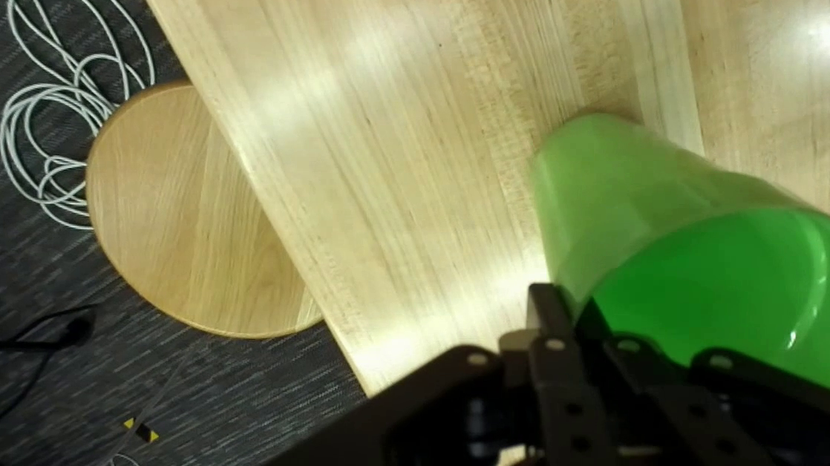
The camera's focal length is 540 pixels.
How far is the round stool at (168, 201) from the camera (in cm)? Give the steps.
Physical size ≈ 30.9 cm
Edge pixels: (118, 109), (243, 338)
Size in pixels = √((243 − 118)² + (338 − 109)²) = 261 px
Distance from the camera = focal length × physical size / size in pixels = 540 × 30.9 / 261 = 63.9 cm
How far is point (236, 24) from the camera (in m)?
0.26
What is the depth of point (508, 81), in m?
0.27
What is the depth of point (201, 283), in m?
0.69
